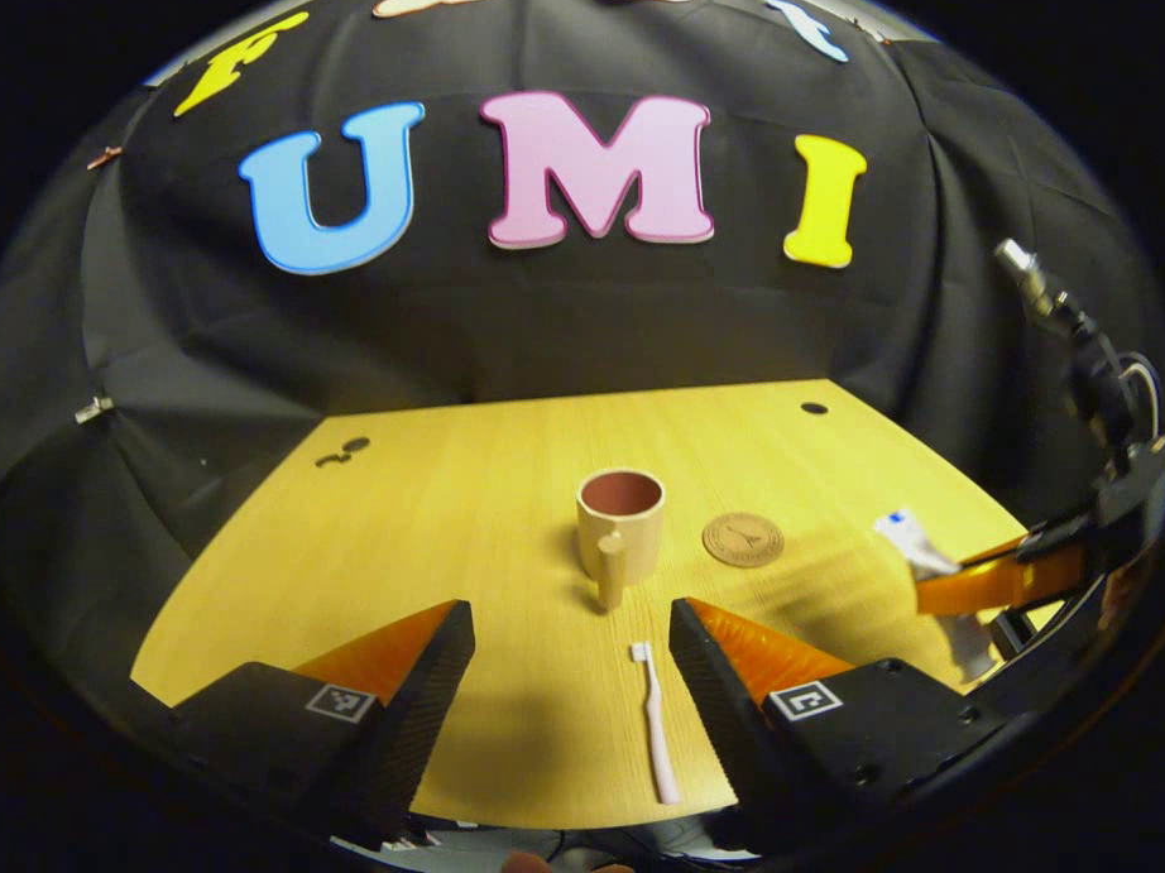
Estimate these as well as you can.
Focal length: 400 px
10 centimeters wide hole, the beige cup at x=619, y=492 pass or not
A) No
B) Yes
B
i need the depth for the beige cup at x=619, y=492
A) 37.5 centimeters
B) 9.8 centimeters
C) 73.3 centimeters
D) 19.2 centimeters
A
